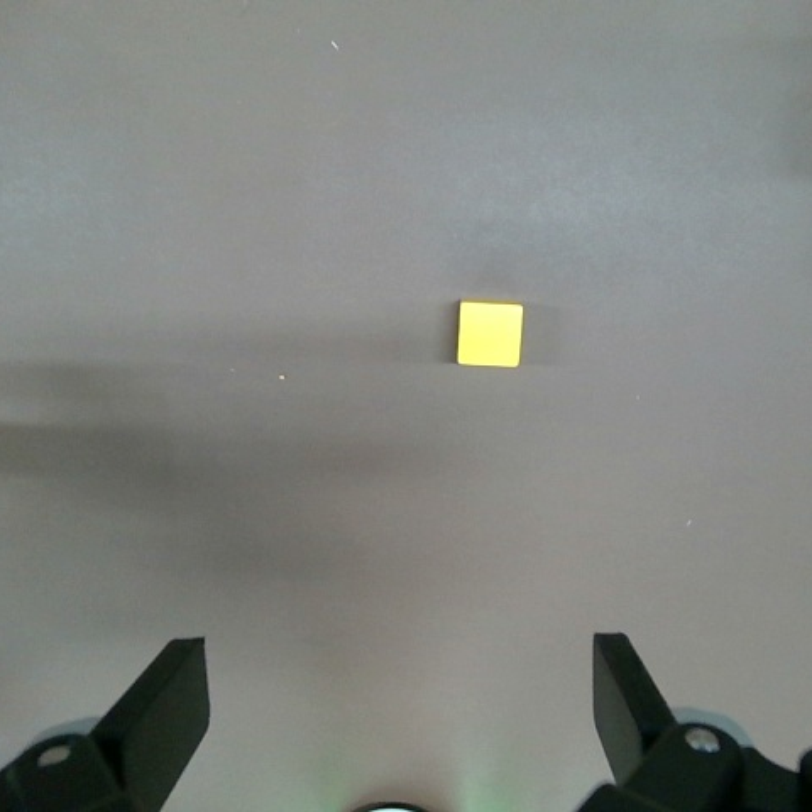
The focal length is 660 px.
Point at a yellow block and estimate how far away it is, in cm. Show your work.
Location: (491, 325)
Edges: (488, 366), (492, 303)
Size in the image = sqrt((492 - 488)^2 + (366 - 303)^2) = 63 px
Actual size ≈ 5.0 cm
Depth = focal length * actual size / size in the image = 660 * 5.0 / 63 = 52.4 cm
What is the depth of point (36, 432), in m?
0.60
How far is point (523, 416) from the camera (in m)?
0.58
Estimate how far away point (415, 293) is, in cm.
56.3
